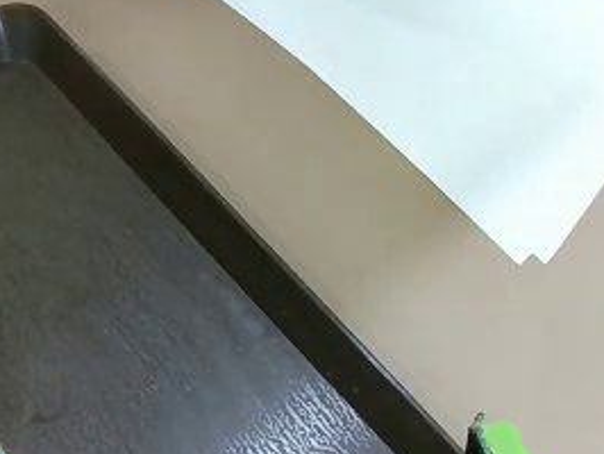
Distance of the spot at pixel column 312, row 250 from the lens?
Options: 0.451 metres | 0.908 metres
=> 0.451 metres
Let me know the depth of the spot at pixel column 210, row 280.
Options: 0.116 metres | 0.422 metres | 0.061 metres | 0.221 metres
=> 0.422 metres
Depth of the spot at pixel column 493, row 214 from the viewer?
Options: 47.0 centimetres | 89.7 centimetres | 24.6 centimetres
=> 47.0 centimetres
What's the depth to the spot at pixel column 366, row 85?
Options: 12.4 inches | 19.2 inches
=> 19.2 inches
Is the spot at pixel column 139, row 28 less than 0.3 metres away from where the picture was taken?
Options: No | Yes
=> No
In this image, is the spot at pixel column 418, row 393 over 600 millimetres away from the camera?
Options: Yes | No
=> No
